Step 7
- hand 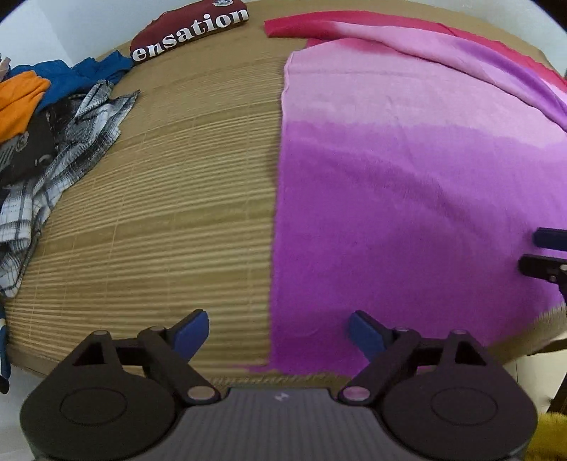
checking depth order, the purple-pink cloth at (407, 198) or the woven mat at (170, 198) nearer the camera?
the purple-pink cloth
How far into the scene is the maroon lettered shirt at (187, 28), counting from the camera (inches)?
15.5 in
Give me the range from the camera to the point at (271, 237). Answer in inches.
7.6 in
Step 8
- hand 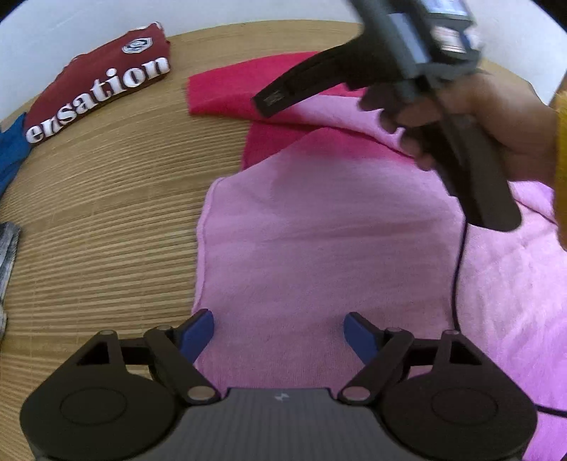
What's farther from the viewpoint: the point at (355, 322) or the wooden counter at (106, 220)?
the wooden counter at (106, 220)
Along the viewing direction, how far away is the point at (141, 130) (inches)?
9.7 in
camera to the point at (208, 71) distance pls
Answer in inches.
12.0 in
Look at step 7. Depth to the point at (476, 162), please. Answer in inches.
7.7 in
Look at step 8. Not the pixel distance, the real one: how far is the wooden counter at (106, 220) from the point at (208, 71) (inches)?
9.8 in
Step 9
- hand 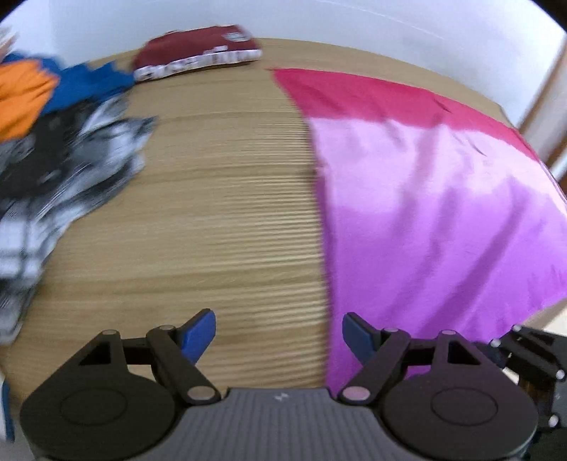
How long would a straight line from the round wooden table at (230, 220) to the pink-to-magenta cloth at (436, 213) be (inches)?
10.1 in
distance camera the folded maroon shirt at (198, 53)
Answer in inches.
16.3 in
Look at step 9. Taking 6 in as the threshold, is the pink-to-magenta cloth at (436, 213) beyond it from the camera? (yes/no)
yes
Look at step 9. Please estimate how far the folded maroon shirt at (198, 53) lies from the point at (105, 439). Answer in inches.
23.7 in
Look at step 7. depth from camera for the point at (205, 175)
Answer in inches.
9.1 in
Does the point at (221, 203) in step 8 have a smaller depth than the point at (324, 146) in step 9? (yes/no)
yes
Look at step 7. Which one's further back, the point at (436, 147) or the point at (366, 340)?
the point at (436, 147)
